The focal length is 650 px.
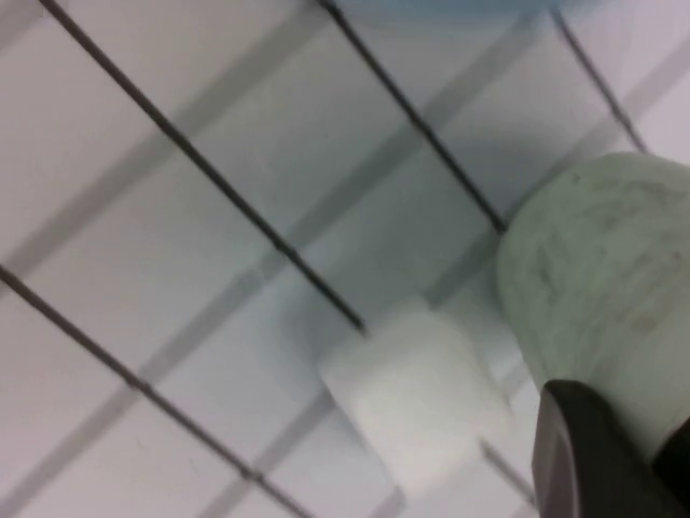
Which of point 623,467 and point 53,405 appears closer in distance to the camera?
point 623,467

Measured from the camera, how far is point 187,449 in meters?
0.19

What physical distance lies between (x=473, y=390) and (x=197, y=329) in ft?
0.26

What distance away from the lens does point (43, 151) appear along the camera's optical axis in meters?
0.17

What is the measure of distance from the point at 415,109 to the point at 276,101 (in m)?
0.04

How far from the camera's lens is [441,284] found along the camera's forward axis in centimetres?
21.2

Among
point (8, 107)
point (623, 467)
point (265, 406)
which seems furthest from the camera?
point (265, 406)

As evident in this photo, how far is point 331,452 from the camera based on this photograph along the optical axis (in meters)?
0.20

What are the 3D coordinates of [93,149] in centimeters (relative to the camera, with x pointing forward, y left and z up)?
(17.2, 6.6, 3.0)

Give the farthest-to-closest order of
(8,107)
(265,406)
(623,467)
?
(265,406) → (8,107) → (623,467)

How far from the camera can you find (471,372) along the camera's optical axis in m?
0.18

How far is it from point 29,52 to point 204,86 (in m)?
0.04

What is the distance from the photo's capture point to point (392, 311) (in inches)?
8.06

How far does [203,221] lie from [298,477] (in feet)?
0.28

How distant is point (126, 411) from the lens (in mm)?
183

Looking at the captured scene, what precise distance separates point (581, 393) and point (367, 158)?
0.11 m

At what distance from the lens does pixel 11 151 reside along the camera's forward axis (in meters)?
0.17

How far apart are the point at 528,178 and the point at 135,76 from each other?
0.414ft

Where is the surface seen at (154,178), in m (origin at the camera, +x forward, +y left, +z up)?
(0.178, 0.052, 0.023)

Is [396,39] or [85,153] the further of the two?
[396,39]

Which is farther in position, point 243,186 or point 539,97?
point 539,97

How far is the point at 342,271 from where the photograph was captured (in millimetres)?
200

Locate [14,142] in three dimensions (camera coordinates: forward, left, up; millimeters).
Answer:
(166, 84, 31)
